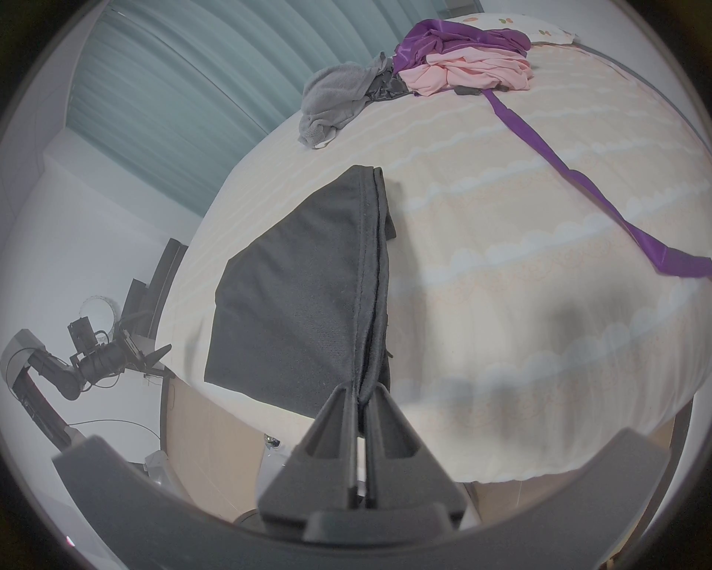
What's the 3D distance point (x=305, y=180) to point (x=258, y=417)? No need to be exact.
0.36 meters
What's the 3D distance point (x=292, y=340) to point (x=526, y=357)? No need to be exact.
0.16 meters
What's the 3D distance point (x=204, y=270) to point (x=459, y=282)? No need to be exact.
0.62 meters
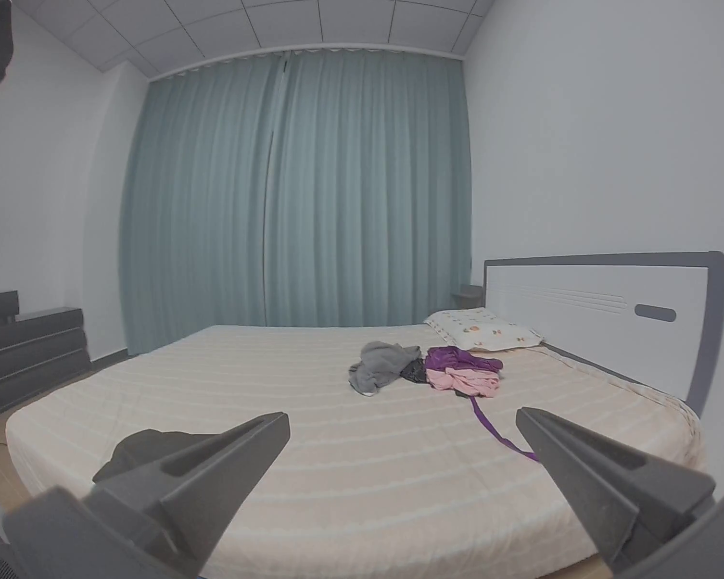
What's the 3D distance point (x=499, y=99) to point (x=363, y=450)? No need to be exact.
2.07 meters
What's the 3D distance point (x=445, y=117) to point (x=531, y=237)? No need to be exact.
1.45 meters
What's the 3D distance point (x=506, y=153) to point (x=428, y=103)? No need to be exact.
1.00 meters
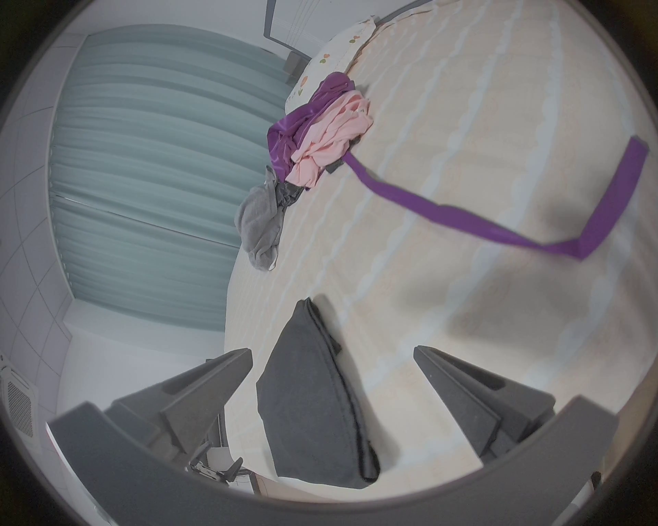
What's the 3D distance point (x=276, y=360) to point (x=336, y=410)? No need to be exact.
0.16 meters
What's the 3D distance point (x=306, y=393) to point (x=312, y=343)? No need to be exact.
0.07 meters
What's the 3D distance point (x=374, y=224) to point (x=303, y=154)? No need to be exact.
0.23 meters
